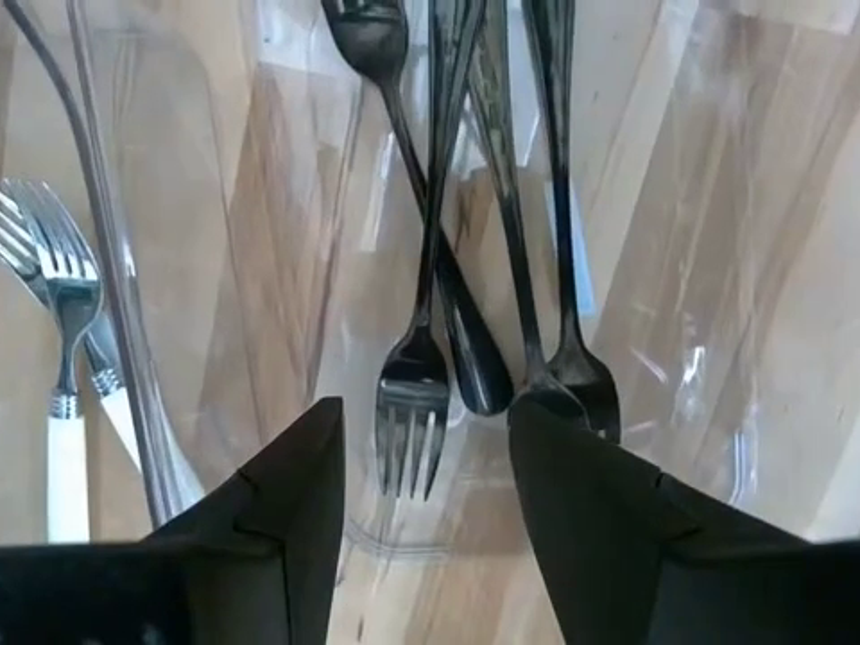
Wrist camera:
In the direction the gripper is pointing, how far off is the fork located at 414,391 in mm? Approximately 82 mm
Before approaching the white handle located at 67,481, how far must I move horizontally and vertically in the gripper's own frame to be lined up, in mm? Left 139 mm and down 86 mm
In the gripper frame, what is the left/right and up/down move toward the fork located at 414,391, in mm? Left 1 mm and down 36 mm
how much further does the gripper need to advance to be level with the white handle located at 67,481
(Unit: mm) Approximately 98 mm
